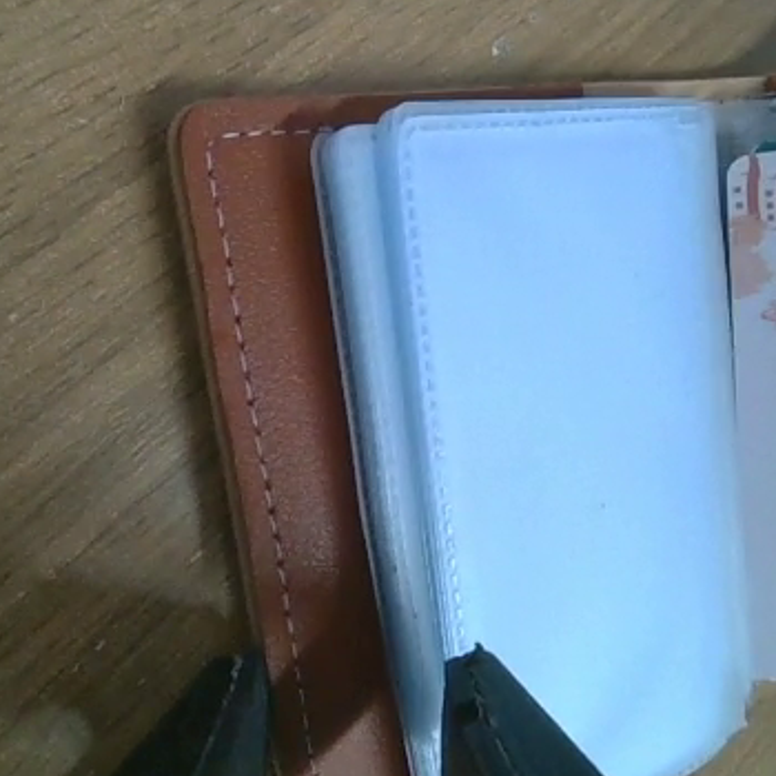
In the plane normal to the approach direction, the tool must move to align with the brown card holder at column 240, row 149 by 0.5 inches to the left and 2.2 inches up.
